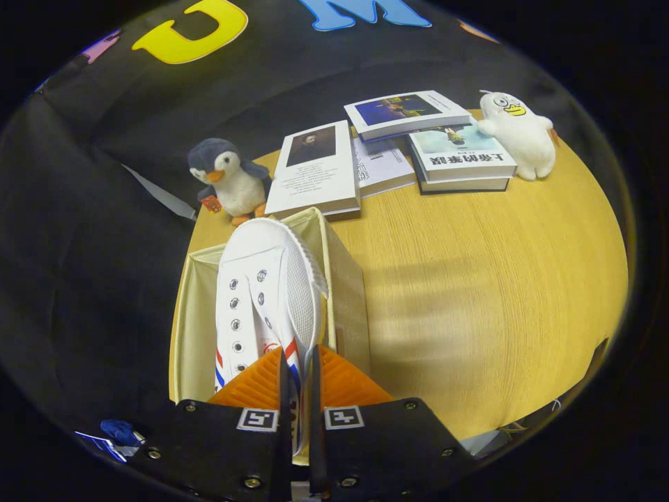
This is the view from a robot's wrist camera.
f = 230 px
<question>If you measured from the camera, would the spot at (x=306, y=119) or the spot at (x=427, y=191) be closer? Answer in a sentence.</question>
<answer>The nearer one is the spot at (x=427, y=191).</answer>
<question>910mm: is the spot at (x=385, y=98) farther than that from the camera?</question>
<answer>Nope.</answer>
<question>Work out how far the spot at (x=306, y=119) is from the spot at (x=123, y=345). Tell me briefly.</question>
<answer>About 1142mm, straight-line.</answer>
